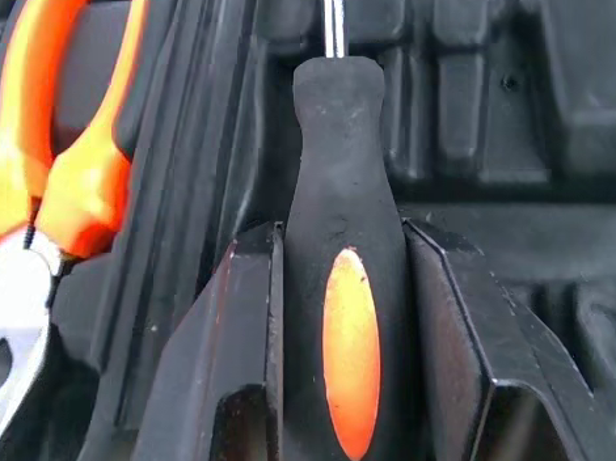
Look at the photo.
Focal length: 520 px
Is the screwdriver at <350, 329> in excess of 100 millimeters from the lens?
no
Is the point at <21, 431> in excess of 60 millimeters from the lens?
yes
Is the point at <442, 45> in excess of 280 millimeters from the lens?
no
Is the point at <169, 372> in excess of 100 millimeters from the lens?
no
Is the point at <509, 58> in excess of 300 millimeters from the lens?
no
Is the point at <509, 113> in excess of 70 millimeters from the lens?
yes
